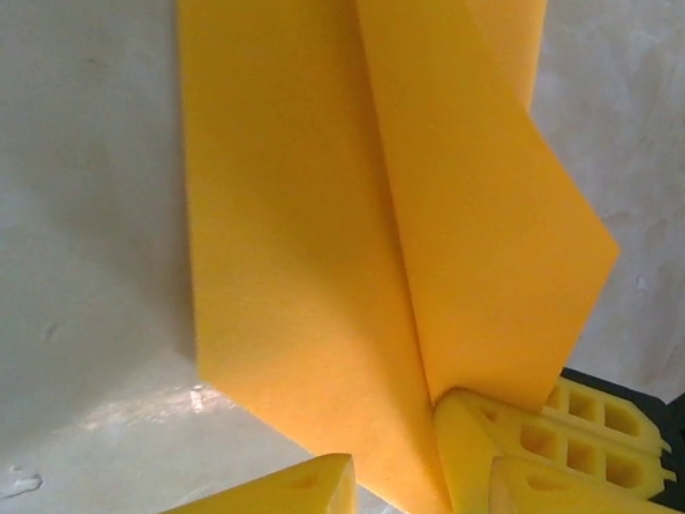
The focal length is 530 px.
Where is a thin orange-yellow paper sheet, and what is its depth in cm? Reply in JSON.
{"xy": [395, 246], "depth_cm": 13.5}
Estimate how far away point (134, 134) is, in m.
0.093
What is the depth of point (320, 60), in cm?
11.0
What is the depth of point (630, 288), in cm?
23.6
